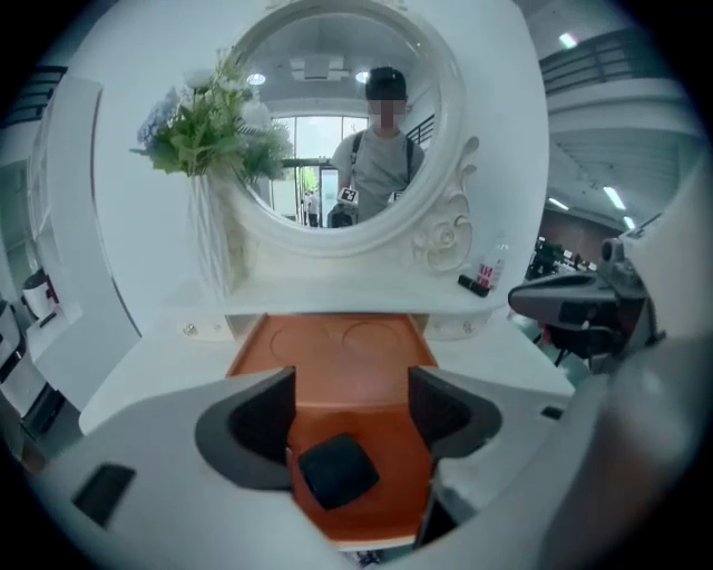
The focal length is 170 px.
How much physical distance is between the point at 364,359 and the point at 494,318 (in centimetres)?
41.1

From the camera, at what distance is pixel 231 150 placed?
175 mm

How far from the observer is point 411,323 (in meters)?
0.248

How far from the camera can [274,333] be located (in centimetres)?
22.9

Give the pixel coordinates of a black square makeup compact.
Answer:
(338, 469)

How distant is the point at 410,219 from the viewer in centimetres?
30.9

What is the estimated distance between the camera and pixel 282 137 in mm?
291

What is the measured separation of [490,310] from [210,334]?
0.556 metres

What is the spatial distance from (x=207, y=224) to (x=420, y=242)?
1.291ft

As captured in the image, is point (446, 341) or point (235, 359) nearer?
point (235, 359)

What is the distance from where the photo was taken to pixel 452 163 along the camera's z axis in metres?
0.259

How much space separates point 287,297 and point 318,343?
11.0cm

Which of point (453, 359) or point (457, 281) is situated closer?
point (453, 359)

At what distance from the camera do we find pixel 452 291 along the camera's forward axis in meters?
0.325

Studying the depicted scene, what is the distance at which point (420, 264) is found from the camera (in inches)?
14.38

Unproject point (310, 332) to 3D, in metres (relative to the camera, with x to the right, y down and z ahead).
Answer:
(-0.065, 0.069, 0.237)

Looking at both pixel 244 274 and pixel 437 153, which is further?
pixel 244 274

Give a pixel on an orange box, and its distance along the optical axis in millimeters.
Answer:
(333,353), 206 millimeters

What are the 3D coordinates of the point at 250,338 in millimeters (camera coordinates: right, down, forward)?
(-141, 73, 200)
